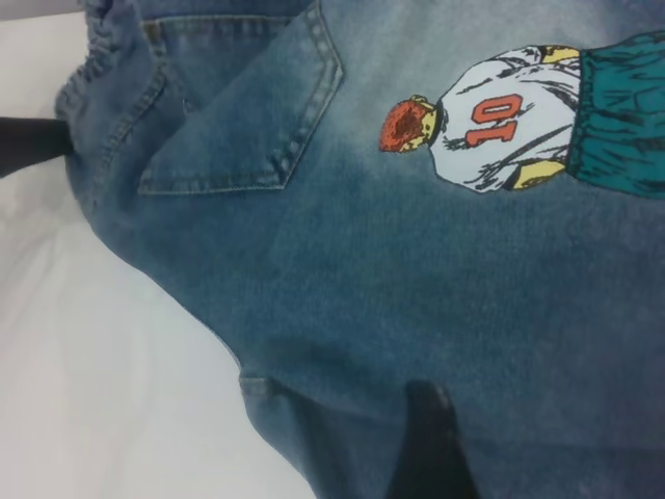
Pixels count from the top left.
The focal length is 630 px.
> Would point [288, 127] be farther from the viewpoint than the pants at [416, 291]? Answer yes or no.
yes
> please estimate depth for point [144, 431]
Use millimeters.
approx. 326mm
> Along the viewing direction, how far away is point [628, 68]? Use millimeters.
approx. 146mm
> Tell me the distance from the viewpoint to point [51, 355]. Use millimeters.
approx. 376mm
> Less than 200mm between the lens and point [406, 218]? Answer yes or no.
yes
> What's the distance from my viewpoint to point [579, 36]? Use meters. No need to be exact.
approx. 0.15m
